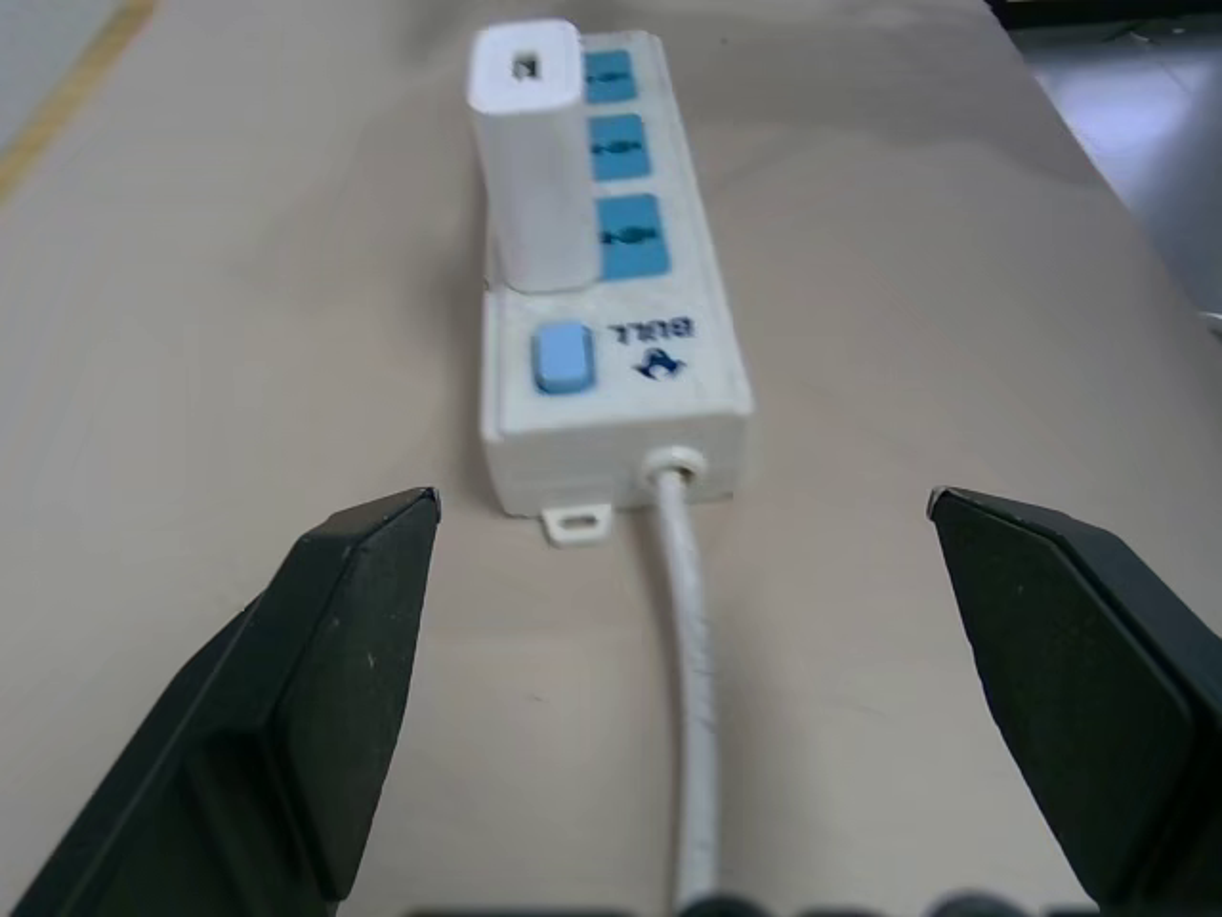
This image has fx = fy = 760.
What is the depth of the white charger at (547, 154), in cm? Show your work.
Physical size: about 2.3 cm
Opposite edges: (479, 161), (589, 151)
Size in the image = sqrt((589 - 479)^2 + (161 - 151)^2) = 110 px
Depth = focal length * physical size / size in the image = 760 * 2.3 / 110 = 15.9 cm
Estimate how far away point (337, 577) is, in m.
0.072
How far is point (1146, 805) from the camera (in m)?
0.063
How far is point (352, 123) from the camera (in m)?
0.294
